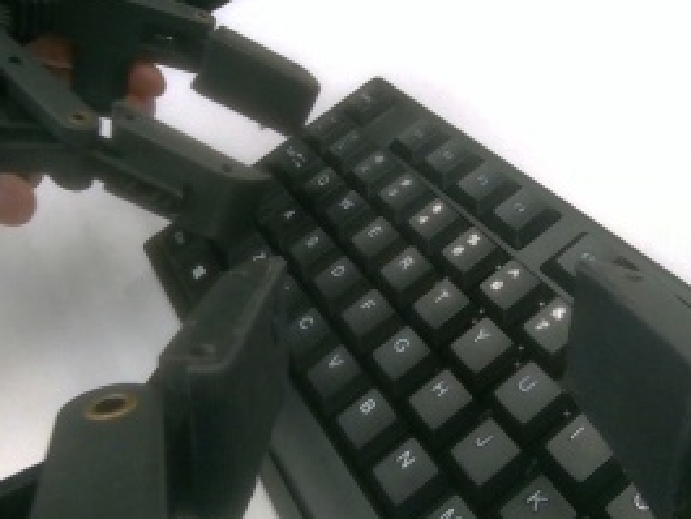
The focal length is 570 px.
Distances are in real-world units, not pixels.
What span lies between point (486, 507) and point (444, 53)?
220 millimetres

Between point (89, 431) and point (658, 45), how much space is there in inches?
10.45

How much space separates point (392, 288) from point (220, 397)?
0.382 ft

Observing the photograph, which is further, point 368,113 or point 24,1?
point 368,113

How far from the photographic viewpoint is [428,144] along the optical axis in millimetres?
216

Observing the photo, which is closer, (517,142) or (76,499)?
(76,499)

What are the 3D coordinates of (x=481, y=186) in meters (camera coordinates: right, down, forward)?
(0.047, -0.025, 0.193)

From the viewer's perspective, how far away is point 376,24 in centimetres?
31.7

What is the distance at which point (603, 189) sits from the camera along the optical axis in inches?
8.02

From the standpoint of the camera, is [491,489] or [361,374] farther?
[361,374]

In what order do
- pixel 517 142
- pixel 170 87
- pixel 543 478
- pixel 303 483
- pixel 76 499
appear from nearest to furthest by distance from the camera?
pixel 76 499 → pixel 543 478 → pixel 303 483 → pixel 517 142 → pixel 170 87

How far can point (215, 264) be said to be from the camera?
0.217 meters

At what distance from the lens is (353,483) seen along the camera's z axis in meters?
0.151

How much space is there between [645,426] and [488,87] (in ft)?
0.685

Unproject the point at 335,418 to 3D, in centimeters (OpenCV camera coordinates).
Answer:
(-0.3, 4.6, 16.6)

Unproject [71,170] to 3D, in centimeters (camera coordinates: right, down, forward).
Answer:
(-7.0, -2.3, 14.9)

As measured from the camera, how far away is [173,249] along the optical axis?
0.231 metres

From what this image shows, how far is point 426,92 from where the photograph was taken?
26.8 centimetres

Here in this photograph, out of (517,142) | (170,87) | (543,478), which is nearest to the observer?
(543,478)

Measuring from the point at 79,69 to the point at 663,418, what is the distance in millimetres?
203

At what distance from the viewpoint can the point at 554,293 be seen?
0.534 ft

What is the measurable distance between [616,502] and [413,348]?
0.066 m

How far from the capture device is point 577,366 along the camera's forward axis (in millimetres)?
95
